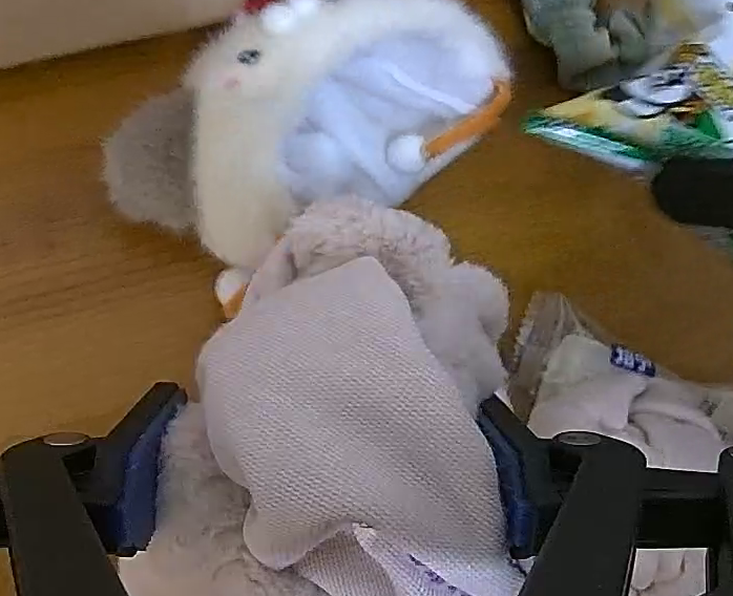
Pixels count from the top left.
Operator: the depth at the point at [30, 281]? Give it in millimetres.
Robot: Roughly 202 mm.
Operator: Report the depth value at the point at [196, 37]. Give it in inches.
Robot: Its depth is about 9.1 in.
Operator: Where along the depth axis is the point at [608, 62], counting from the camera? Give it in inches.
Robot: Close to 10.1 in.
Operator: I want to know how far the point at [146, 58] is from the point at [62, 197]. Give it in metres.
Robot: Estimated: 0.052 m.
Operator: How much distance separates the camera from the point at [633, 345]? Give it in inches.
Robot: Depth: 10.3 in.
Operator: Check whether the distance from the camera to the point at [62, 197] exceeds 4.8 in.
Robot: yes
